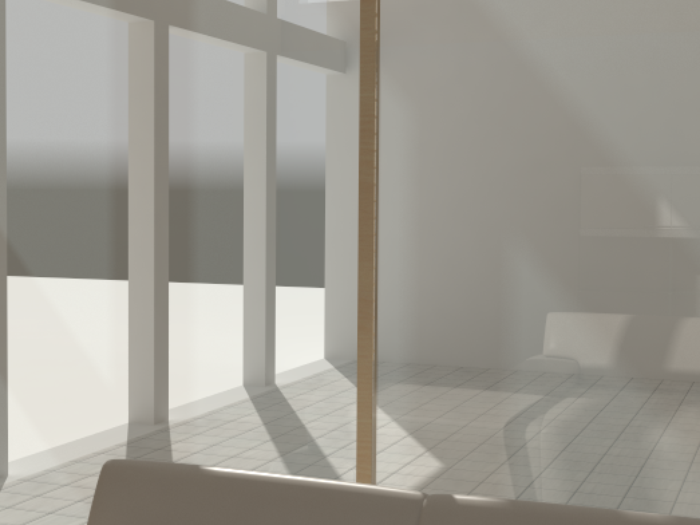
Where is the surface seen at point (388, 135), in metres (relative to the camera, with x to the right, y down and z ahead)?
(0.12, -0.38, 3.60)

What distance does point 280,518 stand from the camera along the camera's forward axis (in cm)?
286

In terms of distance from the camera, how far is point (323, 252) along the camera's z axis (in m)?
3.72

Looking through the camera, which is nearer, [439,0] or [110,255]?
[439,0]

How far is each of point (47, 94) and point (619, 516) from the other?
244cm

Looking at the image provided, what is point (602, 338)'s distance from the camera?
11.2 feet

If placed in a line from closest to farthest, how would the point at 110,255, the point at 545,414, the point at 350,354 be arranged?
the point at 545,414 < the point at 350,354 < the point at 110,255

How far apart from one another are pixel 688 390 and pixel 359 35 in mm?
1420

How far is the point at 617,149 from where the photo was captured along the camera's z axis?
11.1 feet

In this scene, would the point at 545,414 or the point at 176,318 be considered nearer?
the point at 545,414

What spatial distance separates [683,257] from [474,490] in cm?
91

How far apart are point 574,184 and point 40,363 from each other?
195cm

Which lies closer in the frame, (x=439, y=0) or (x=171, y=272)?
(x=439, y=0)

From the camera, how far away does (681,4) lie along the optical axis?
10.8ft

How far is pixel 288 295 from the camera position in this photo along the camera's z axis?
12.4 ft

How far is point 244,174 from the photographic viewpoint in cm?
380

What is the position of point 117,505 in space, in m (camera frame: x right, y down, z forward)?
(-0.60, 0.62, 3.01)

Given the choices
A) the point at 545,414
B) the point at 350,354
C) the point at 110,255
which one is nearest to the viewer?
the point at 545,414

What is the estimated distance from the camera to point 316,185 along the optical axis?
146 inches

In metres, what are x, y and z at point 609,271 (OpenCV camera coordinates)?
(0.73, 0.02, 3.39)

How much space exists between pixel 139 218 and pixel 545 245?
1.36 metres

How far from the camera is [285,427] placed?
3.80 m

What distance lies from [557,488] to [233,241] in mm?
1262
